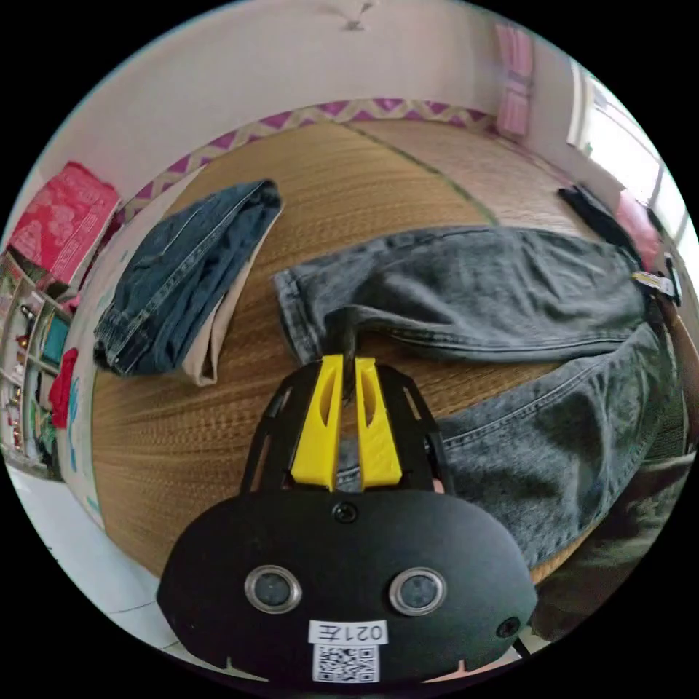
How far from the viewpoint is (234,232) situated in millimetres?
316

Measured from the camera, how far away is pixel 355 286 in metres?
0.297

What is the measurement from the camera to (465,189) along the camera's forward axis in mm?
414

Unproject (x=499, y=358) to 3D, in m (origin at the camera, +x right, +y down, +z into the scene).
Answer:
(0.201, 0.004, 0.235)

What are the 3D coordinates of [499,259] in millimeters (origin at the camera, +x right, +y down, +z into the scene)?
(275, -177, 296)

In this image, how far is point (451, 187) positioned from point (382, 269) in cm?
42.0

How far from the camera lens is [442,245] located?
0.304 meters

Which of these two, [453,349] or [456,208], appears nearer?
[453,349]

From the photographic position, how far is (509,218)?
1.192 ft

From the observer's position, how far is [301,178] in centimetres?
50.3

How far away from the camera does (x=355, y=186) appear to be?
0.436 m

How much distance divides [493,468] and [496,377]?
4.62 inches

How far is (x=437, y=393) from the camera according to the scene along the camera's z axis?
9.32 inches

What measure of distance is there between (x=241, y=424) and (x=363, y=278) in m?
0.276

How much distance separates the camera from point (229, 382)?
0.892ft

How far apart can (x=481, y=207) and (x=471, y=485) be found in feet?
1.920

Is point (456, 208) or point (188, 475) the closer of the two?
point (188, 475)

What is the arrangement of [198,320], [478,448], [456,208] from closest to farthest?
[478,448] → [198,320] → [456,208]

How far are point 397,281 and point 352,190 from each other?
350mm

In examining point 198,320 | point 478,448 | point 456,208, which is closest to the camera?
point 478,448

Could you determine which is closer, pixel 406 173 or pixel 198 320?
pixel 198 320

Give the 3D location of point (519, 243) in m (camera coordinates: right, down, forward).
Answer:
(0.354, -0.236, 0.305)

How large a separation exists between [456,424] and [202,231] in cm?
47.7
